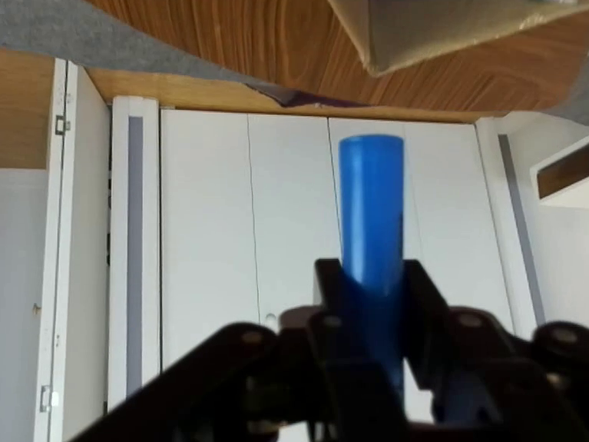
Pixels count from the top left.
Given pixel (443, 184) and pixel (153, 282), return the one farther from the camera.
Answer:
pixel (443, 184)
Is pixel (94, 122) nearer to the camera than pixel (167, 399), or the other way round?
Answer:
pixel (167, 399)
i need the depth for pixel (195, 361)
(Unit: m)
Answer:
0.108 m
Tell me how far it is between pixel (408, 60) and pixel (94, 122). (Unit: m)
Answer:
1.949 m
